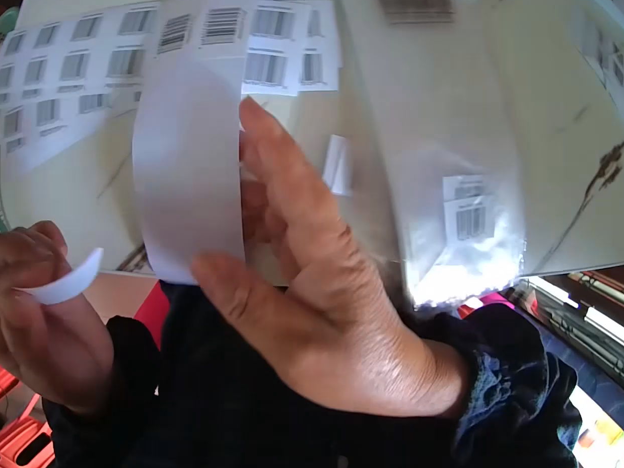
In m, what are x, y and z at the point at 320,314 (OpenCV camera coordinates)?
(0.003, 0.030, 0.114)

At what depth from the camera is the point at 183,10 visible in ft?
0.443

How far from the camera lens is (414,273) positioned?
0.179 meters

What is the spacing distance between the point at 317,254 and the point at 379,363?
55mm

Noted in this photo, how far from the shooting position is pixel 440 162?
17.4 centimetres

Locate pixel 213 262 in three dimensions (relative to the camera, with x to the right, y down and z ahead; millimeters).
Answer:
(-39, 12, 120)

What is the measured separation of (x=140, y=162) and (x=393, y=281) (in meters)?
0.172

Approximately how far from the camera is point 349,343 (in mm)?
108

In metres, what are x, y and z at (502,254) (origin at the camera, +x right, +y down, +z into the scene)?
(0.139, 0.017, 0.196)

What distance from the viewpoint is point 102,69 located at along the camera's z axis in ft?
0.475

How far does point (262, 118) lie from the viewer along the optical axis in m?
0.122

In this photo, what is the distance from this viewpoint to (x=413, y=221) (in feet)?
0.575

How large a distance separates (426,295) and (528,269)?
0.111 meters

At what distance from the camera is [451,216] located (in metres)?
0.178

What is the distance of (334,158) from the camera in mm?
179
